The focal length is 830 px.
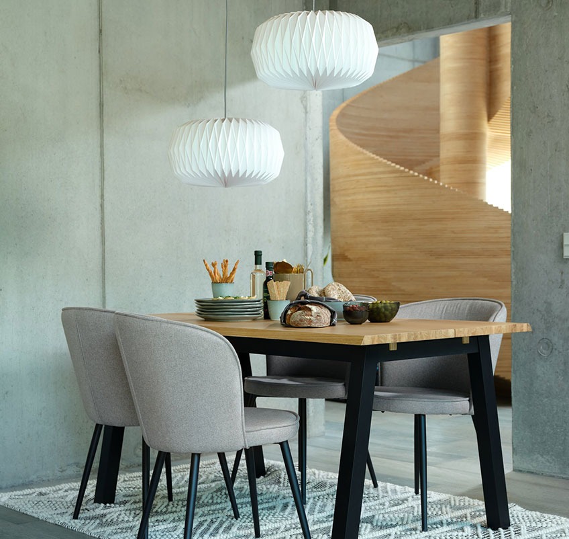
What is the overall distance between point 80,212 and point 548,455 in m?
2.66

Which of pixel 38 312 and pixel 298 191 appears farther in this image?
pixel 298 191

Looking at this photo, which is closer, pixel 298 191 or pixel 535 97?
pixel 535 97

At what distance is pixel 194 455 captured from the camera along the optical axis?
9.06ft

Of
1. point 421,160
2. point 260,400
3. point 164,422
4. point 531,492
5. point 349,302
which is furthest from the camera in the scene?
point 421,160

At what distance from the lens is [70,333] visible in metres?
3.21

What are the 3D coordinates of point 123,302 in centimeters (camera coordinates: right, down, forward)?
(-85, 18, 440)

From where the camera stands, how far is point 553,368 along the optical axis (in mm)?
4113

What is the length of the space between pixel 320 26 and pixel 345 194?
3785 mm

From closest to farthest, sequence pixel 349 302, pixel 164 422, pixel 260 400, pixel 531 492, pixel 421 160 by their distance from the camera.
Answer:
pixel 164 422, pixel 349 302, pixel 531 492, pixel 260 400, pixel 421 160

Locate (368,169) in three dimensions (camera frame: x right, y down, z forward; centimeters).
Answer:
(68, -81, 672)

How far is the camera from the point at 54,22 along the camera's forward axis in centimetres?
416

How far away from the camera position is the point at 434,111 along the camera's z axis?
8047 millimetres

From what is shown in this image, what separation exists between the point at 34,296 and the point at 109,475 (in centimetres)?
100

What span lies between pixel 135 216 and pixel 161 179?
0.27 metres

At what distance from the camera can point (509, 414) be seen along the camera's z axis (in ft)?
19.9

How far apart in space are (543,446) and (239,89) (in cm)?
264

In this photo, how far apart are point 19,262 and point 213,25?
6.01 ft

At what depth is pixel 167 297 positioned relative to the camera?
4.59 metres

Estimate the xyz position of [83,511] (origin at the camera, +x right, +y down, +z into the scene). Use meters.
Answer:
(-0.85, 1.02, 3.50)

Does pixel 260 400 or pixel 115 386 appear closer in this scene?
pixel 115 386

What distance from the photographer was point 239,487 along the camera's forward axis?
3889 millimetres

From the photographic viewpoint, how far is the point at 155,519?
11.0 ft
